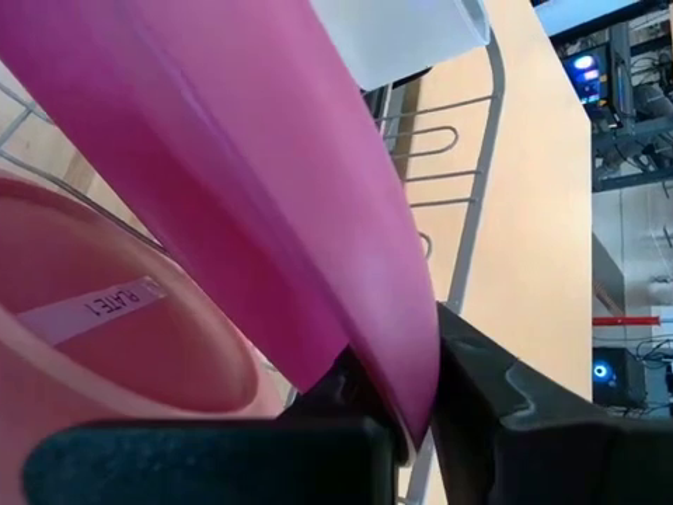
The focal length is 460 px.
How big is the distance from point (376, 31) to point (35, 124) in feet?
0.719

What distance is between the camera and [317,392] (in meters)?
0.066

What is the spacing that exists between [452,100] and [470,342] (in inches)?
22.00

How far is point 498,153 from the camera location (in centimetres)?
68.1

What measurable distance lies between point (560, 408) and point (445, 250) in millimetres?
481

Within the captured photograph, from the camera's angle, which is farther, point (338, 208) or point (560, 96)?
point (560, 96)

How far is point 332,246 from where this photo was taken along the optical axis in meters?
0.062

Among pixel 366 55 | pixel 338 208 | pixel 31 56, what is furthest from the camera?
pixel 366 55

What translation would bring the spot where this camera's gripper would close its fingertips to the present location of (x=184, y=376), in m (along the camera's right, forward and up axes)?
(-0.067, 0.049, -0.024)

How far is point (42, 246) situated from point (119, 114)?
69mm

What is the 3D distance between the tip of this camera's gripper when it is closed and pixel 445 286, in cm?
42.7

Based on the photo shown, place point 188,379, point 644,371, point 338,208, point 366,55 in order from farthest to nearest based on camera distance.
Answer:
1. point 644,371
2. point 366,55
3. point 188,379
4. point 338,208

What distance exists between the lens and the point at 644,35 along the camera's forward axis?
9.474ft

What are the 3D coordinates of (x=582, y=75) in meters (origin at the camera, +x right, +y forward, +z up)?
(1.471, 2.622, 1.058)

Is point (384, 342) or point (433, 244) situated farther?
point (433, 244)

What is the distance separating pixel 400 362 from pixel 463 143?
22.65 inches

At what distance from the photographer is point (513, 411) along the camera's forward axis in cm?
5.9

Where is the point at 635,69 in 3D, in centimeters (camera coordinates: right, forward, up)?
(199.3, 289.8, 121.7)

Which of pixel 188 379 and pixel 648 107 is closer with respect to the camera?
pixel 188 379

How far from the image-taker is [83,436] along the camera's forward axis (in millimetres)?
35

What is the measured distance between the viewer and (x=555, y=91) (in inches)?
37.47

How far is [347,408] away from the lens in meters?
0.061

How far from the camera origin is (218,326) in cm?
19.3

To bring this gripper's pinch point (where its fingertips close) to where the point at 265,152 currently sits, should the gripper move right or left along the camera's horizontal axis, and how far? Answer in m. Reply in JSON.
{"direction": "left", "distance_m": 0.024}

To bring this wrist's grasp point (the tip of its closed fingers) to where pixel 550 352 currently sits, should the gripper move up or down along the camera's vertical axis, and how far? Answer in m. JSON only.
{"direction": "down", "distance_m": 0.153}

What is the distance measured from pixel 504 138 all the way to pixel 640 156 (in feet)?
10.072

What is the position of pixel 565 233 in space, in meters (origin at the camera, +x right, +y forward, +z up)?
(0.465, 0.897, 0.038)
